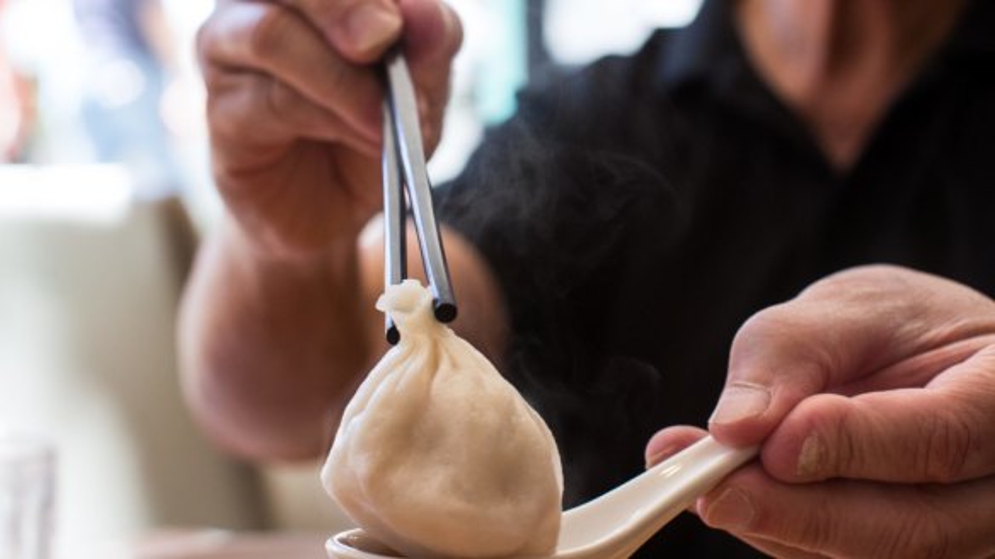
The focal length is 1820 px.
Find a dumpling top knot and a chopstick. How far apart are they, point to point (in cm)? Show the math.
Dumpling top knot: pixel (409, 309), depth: about 50.7 cm
Chopstick: pixel (419, 193), depth: about 54.8 cm
Offset across the image: about 3.4 cm
Depth offset = 54.8 - 50.7 = 4.1 cm
Straight-line distance = sqrt(offset across the image^2 + depth offset^2) = sqrt(3.4^2 + 4.1^2) = 5.3 cm
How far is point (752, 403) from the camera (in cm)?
51.3
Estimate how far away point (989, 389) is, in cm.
52.1
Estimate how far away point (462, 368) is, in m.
0.511
